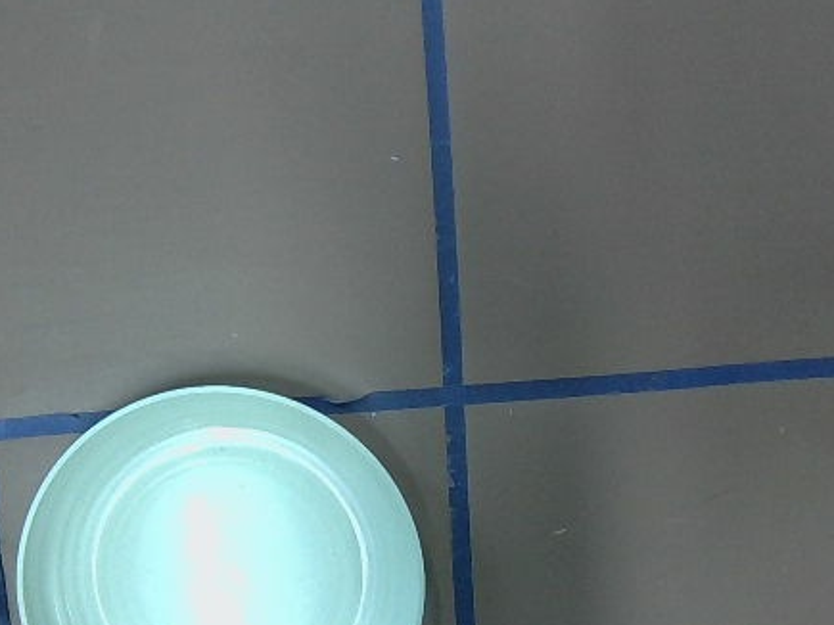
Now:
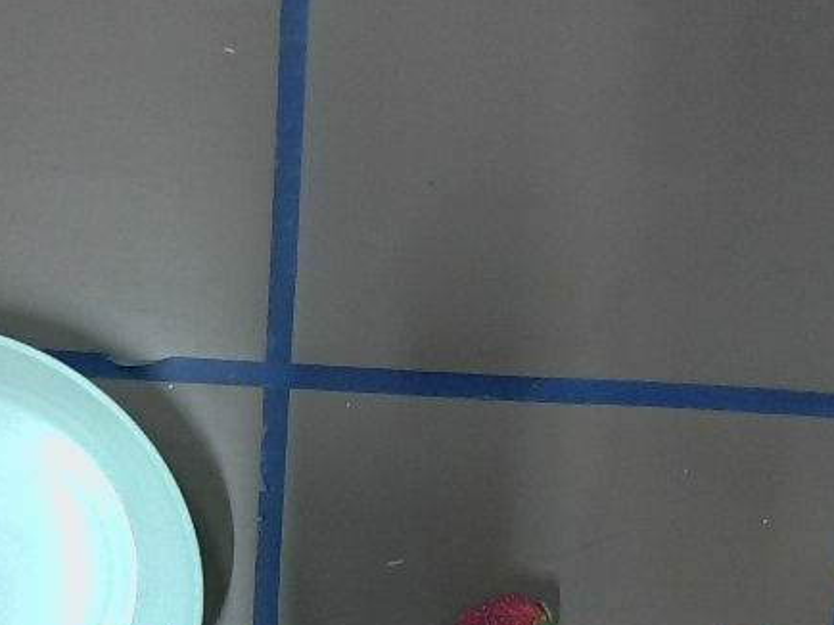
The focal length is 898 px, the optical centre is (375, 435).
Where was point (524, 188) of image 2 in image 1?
[626, 230]
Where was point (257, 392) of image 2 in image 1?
[440, 410]
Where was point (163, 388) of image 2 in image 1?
[369, 416]
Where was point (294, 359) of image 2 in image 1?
[465, 381]
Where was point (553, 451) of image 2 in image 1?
[673, 427]
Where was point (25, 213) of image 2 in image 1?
[255, 299]
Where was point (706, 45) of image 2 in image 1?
[750, 105]
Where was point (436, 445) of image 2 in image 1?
[581, 434]
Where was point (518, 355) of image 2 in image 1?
[637, 356]
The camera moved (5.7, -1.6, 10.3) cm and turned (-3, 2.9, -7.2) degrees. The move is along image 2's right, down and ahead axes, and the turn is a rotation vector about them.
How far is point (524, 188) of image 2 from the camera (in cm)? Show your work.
In image 1: (626, 230)
Lens distortion: small
Corrected for the turn = (626, 230) rotated by (3, -2.9, 7.2) degrees = (607, 214)
Shift in x = 607 − 524 = 83 px
Pixels from centre = 607 − 375 = 232 px
Depth = (focal length × move right − pixels from centre × move ahead) / shift = (898 × 5.7 − 232 × 10.3) / 83 = (5118.6 − 2389.6) / 83 = 2729 / 83 = 32.9 cm
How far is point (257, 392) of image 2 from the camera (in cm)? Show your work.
In image 1: (440, 410)
Lens distortion: small
Corrected for the turn = (440, 410) rotated by (3, -2.9, 7.2) degrees = (400, 369)
Shift in x = 400 − 257 = 143 px
Pixels from centre = 400 − 375 = 25 px
Depth = (focal length × move right − pixels from centre × move ahead) / shift = (898 × 5.7 − 25 × 10.3) / 143 = (5118.6 − 257.5) / 143 = 4861.1 / 143 = 34.0 cm
